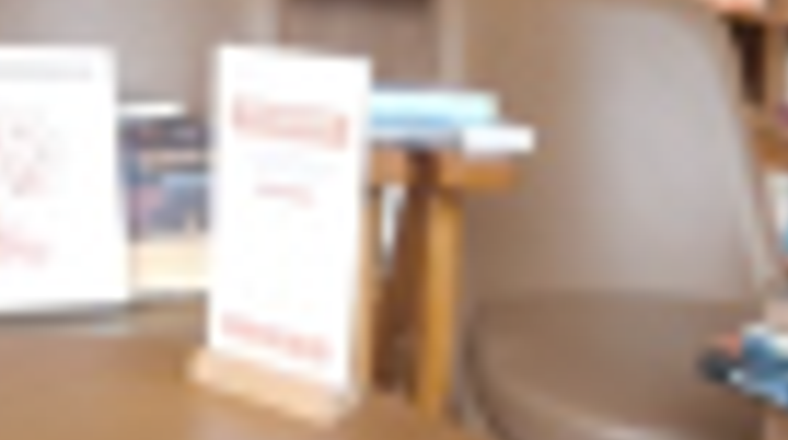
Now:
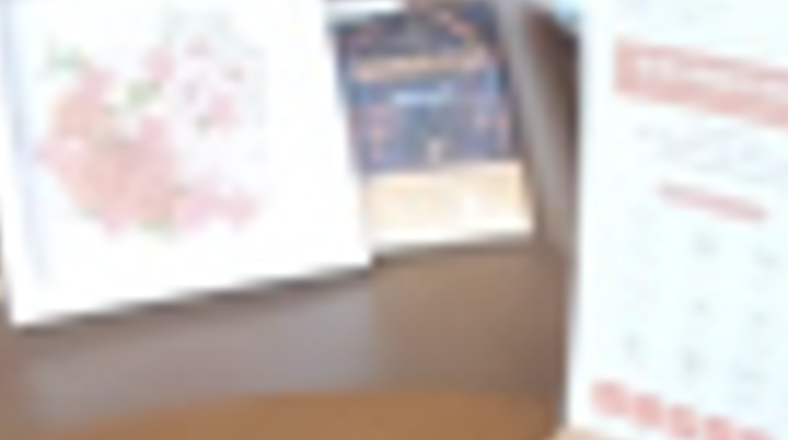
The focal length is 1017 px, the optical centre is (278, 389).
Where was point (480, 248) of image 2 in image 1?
hidden
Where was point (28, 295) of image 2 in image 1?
out of view
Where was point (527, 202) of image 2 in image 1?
hidden
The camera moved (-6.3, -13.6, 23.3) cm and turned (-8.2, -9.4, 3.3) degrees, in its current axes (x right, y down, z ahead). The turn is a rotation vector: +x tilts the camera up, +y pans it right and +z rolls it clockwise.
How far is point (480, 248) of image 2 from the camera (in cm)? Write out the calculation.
Same point in image 1: hidden, so can't triangulate
Estimated depth: about 82.9 cm
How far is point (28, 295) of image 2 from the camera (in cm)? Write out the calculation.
Same point in image 1: out of view, so can't triangulate
Estimated depth: about 74.4 cm
